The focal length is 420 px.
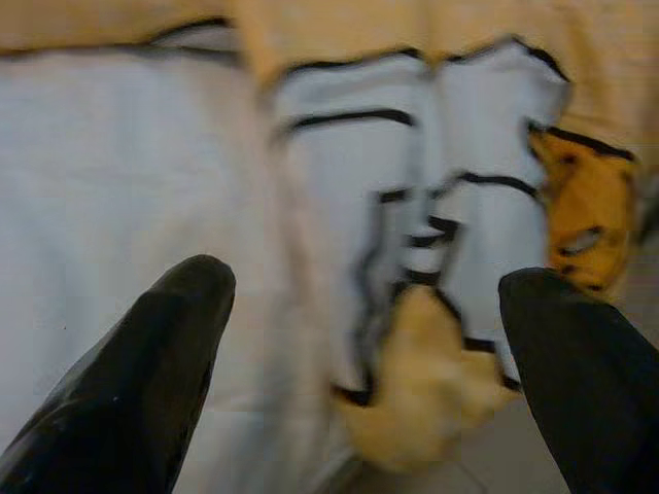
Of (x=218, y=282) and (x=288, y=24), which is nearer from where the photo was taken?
(x=218, y=282)

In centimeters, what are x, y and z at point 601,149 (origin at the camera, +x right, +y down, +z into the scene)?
(18.3, -6.8, 28.4)

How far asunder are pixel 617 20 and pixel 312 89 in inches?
9.53

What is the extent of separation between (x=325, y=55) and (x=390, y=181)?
0.076 m

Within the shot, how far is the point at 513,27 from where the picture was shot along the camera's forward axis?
0.878ft

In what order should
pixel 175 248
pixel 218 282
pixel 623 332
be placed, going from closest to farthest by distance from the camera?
pixel 623 332, pixel 218 282, pixel 175 248

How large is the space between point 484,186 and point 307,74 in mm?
112

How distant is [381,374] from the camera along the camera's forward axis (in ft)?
0.647

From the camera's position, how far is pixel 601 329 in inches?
2.77

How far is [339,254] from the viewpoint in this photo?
193 millimetres

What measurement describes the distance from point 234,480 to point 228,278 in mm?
130

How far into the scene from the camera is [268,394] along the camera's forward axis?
0.627 ft

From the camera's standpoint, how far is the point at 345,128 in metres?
0.205

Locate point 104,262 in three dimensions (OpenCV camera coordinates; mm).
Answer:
(-96, 6, 179)

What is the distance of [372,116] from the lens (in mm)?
212

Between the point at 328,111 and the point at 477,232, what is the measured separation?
0.100 metres

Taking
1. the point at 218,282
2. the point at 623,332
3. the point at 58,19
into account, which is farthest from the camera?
the point at 58,19

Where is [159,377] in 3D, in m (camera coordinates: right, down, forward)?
(-0.026, 0.019, 0.063)

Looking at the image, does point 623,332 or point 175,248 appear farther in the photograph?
point 175,248

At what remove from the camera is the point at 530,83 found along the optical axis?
0.268 metres

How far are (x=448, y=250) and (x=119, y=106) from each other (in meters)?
0.188

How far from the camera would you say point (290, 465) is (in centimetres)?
20.2

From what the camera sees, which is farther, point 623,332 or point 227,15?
point 227,15
